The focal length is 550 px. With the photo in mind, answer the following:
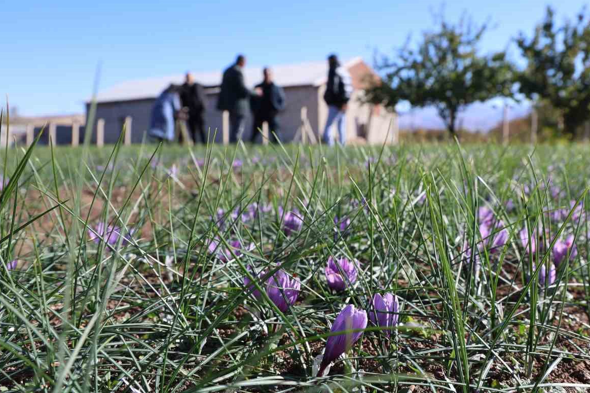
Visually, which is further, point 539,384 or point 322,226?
point 322,226

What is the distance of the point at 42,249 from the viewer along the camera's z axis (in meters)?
1.16

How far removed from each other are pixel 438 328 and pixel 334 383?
11.1 inches

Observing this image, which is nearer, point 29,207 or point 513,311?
point 513,311

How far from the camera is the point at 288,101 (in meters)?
26.4

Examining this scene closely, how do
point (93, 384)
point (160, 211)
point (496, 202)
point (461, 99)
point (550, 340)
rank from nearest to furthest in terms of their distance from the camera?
1. point (93, 384)
2. point (550, 340)
3. point (496, 202)
4. point (160, 211)
5. point (461, 99)

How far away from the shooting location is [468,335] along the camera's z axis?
0.91m

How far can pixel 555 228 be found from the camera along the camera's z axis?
1155 mm

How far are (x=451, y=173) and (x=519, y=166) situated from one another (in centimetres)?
125

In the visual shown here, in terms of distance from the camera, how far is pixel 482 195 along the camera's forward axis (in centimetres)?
150

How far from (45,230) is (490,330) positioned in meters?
1.16

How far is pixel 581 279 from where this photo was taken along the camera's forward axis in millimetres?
1278

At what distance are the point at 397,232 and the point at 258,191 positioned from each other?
0.99ft

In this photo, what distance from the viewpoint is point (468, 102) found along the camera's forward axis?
750 inches

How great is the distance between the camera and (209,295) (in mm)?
1068

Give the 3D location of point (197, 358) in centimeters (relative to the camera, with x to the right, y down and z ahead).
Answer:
(-15, 26, 87)

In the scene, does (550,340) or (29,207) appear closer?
(550,340)

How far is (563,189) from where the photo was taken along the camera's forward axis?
1.69 m

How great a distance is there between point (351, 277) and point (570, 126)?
88.9 feet

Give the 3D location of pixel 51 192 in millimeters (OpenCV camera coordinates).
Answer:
(-554, -8, 1283)

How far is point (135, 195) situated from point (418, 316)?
1.66 m

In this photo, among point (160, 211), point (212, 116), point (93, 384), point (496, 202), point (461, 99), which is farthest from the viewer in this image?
point (212, 116)

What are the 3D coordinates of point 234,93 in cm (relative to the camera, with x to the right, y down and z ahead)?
(-94, -163, 875)
